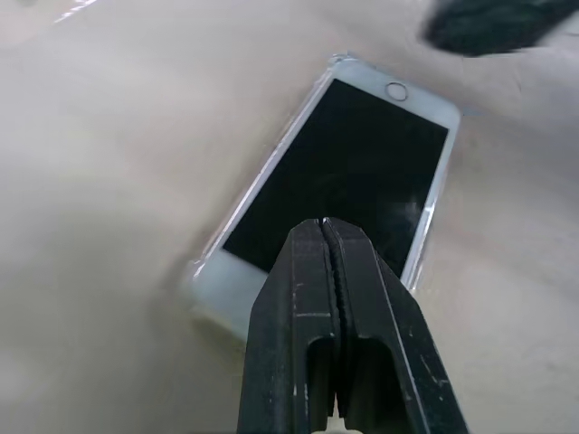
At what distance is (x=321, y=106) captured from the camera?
0.136 m

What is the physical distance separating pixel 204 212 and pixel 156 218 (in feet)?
0.047

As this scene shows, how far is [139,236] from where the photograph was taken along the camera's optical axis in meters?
0.103

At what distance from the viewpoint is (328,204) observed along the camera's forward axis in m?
0.113

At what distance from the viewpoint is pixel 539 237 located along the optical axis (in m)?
0.129

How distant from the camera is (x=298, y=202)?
113 mm

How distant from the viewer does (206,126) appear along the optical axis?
0.127 m

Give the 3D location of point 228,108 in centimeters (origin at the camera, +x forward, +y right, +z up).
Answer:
(13.2, -2.3, 4.1)

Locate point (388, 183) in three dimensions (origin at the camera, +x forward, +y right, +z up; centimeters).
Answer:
(12.1, 3.4, 1.2)

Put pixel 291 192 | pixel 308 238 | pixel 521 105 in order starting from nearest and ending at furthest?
pixel 308 238
pixel 291 192
pixel 521 105

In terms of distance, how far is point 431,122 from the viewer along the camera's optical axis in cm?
13.8

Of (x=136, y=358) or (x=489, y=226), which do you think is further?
(x=489, y=226)

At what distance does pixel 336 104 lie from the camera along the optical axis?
136 millimetres

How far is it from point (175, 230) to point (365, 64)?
106 mm

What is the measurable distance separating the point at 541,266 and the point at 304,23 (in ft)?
0.464

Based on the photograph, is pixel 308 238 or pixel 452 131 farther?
pixel 452 131

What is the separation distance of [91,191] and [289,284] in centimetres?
7.6
